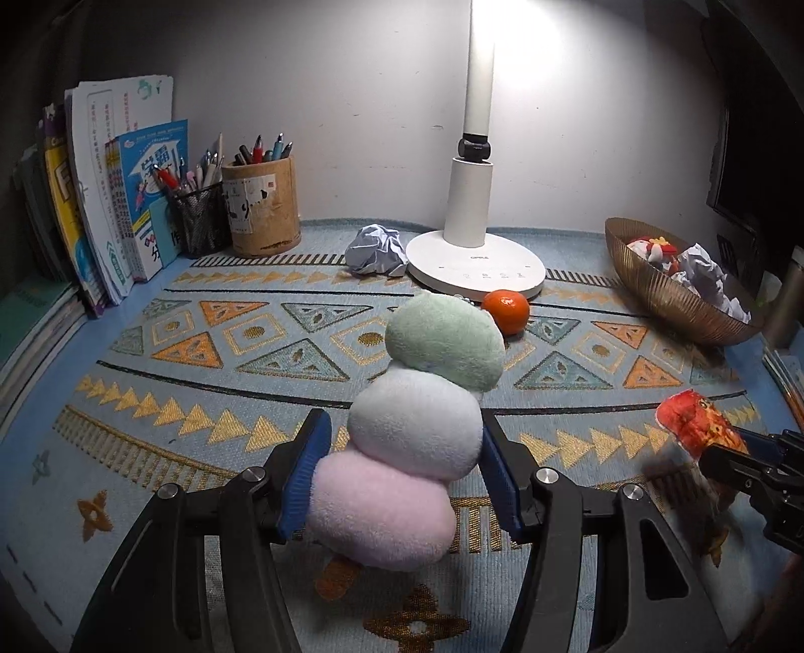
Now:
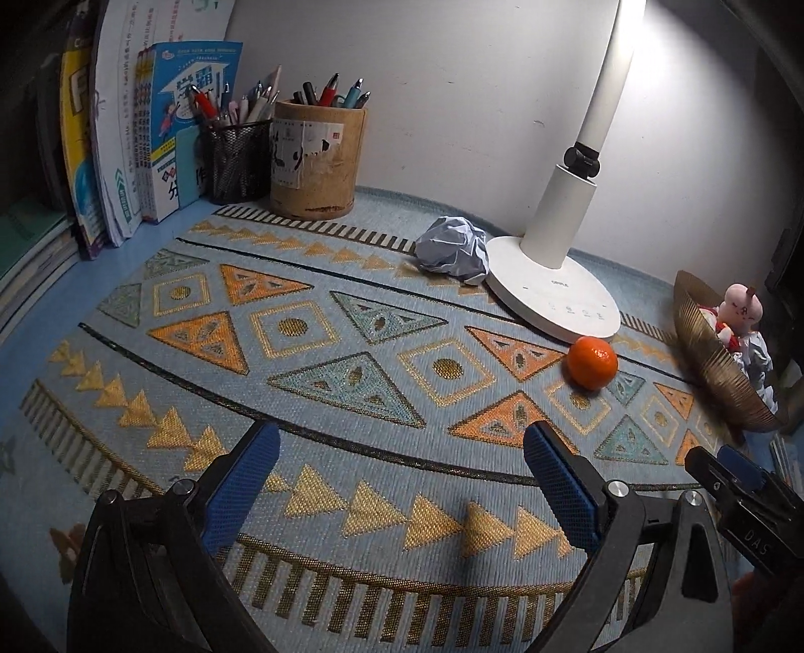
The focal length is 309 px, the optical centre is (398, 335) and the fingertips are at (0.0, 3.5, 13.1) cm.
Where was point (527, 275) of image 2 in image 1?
[444, 257]
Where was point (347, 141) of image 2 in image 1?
[281, 187]
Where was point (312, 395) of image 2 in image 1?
[266, 372]
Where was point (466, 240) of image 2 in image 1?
[380, 241]
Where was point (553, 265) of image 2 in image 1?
[474, 245]
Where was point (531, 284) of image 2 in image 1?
[448, 263]
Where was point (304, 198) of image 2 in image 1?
[258, 239]
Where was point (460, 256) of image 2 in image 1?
[379, 255]
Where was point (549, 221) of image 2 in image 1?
[459, 207]
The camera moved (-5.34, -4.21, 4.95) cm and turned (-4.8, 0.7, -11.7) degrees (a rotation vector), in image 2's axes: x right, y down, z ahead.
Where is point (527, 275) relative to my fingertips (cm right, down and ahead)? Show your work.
In image 1: (444, 257)
Lens distortion: too large to triangulate
Depth by eye: about 26.1 cm
Right of the camera: about 11.7 cm
Down from the camera: about -5.5 cm
From the fingertips = (right, down, depth) - fingertips = (11.7, -5.5, 26.1) - (0.0, 3.5, 13.1) = (11.7, -9.0, 13.0) cm
Would closing now pinch that exact spot? no
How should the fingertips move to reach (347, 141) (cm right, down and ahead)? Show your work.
In image 1: (281, 187)
Lens distortion: too large to triangulate
Depth by eye: about 24.9 cm
Right of the camera: about -4.8 cm
Down from the camera: about -18.3 cm
From the fingertips = (right, down, depth) - fingertips = (-4.8, -18.3, 24.9) - (0.0, 3.5, 13.1) = (-4.8, -21.8, 11.8) cm
Would closing now pinch that exact spot? no
